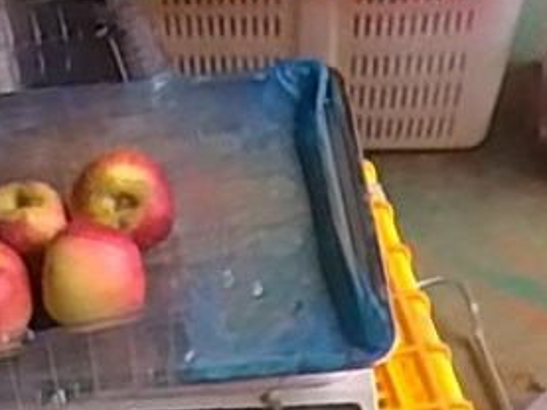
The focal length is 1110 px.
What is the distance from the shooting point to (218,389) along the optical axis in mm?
587

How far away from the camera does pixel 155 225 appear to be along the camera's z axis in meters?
0.614

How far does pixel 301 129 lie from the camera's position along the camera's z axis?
0.694 metres

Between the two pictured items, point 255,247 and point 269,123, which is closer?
point 255,247

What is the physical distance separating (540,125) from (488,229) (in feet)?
0.418

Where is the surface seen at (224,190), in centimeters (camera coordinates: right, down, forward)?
(-3.0, -0.9, 66.8)

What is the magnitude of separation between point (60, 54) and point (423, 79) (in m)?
0.528

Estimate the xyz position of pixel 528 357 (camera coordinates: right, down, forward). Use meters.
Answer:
(0.254, 0.154, 1.138)

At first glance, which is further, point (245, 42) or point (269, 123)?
point (245, 42)

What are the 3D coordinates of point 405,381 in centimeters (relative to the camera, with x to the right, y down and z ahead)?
(8.2, 11.0, 69.6)

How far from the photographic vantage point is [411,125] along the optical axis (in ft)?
4.093

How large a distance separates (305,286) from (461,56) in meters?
0.633

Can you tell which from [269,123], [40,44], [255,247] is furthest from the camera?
[40,44]

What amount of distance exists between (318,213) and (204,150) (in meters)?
0.090

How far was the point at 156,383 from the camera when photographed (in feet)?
1.883

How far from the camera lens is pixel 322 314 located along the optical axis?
589mm

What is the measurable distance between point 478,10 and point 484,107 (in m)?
0.143

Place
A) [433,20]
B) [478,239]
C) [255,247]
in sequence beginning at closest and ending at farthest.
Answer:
[255,247] < [433,20] < [478,239]

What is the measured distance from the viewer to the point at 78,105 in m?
0.670

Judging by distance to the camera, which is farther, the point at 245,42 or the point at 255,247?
the point at 245,42

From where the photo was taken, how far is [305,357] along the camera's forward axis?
1.852 feet

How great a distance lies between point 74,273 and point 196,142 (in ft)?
0.532

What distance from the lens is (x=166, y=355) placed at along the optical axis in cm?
56.8
